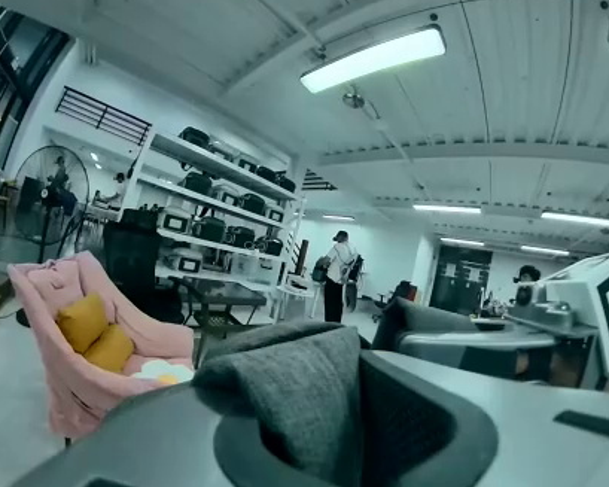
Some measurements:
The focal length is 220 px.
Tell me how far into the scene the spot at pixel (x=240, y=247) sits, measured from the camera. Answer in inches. 107.3 in
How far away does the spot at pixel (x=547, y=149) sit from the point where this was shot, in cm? 147.0 cm
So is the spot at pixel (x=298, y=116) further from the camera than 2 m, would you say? yes
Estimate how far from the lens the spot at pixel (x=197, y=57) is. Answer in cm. 208.1 cm
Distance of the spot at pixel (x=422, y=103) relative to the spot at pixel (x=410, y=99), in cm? 13.6 cm
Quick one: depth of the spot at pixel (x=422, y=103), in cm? 188.5 cm
